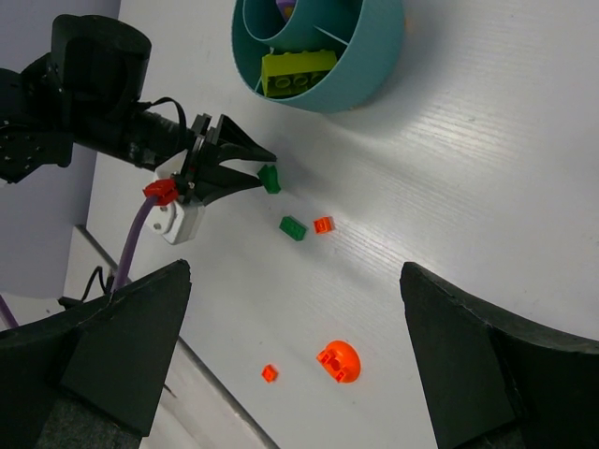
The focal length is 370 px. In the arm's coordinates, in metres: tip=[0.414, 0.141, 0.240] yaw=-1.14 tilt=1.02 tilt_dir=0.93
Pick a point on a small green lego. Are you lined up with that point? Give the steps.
Small green lego: at (290, 224)
Going straight down, the gripper lands at: (459, 237)
Error right in the picture: about -0.189 m
Error up in the picture: about 0.007 m
Picture right, in the arm's axes = (cos(yaw), sin(yaw)) = (cos(-1.14), sin(-1.14)) = (0.418, -0.909)
Picture up, in the arm's axes = (-sin(yaw), cos(yaw)) = (0.909, 0.418)
Move = error right * picture right + error up * picture up = -0.189 * (0.418, -0.909) + 0.007 * (0.909, 0.418) = (-0.073, 0.175) m
Target = tip + move = (0.414, 0.141) + (-0.073, 0.175) = (0.341, 0.316) m
Distance to move = sqrt((-0.073)^2 + 0.175^2) = 0.190 m
Lined up (within 0.02 m)? 0.190 >= 0.02, so no
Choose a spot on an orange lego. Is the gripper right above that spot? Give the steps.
Orange lego: at (340, 359)
Going straight down, the gripper lands at: (459, 237)
Error right in the picture: about -0.121 m
Error up in the picture: about -0.139 m
Picture right, in the arm's axes = (cos(yaw), sin(yaw)) = (cos(-1.14), sin(-1.14)) = (0.418, -0.909)
Picture up, in the arm's axes = (-sin(yaw), cos(yaw)) = (0.909, 0.418)
Move = error right * picture right + error up * picture up = -0.121 * (0.418, -0.909) + (-0.139) * (0.909, 0.418) = (-0.177, 0.052) m
Target = tip + move = (0.414, 0.141) + (-0.177, 0.052) = (0.237, 0.193) m
Distance to move = sqrt((-0.177)^2 + 0.052^2) = 0.184 m
Lined up (within 0.02 m)? 0.184 >= 0.02, so no
